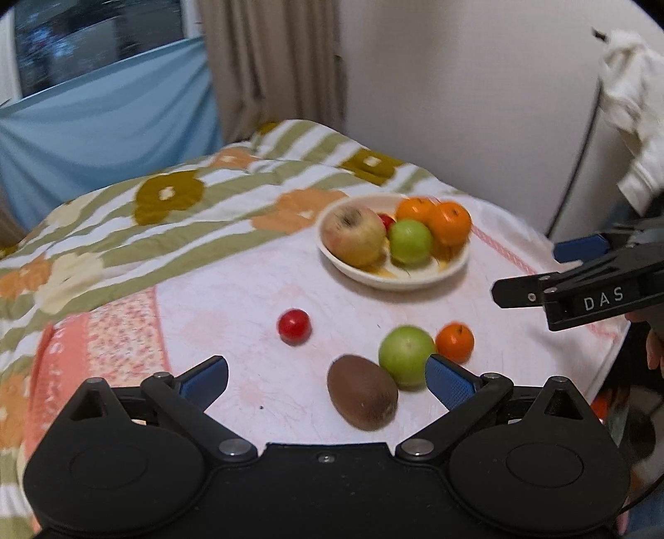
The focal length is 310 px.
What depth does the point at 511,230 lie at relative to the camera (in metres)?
0.418

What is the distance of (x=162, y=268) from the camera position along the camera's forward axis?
69.1 cm

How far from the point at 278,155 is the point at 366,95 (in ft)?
1.816

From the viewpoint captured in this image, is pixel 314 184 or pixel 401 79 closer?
pixel 314 184

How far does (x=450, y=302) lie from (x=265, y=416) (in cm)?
24.0

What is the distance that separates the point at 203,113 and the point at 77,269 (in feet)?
3.311

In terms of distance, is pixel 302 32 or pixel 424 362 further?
pixel 302 32

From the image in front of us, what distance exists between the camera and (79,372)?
0.269 metres

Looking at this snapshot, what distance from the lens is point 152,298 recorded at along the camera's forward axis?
1.175ft

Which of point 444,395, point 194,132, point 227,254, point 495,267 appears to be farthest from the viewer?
point 194,132

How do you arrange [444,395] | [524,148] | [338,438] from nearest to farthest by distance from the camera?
[444,395] < [338,438] < [524,148]

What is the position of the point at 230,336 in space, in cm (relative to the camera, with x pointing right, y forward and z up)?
(-10.3, 31.7, -5.2)

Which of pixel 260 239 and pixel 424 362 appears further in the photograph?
pixel 260 239

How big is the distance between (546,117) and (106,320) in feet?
3.807

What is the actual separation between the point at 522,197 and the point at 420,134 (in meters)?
0.502

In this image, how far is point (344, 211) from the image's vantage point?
35.9cm

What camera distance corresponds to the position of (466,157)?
1.003m

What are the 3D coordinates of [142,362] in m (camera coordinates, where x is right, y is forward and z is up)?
(-0.203, 0.290, -0.081)

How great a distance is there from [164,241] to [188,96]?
0.928 m

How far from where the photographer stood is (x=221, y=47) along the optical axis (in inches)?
36.56

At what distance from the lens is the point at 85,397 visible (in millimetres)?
72

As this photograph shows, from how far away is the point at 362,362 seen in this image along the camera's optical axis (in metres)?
0.254

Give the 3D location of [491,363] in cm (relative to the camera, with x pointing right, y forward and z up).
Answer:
(17.0, 28.1, -7.7)
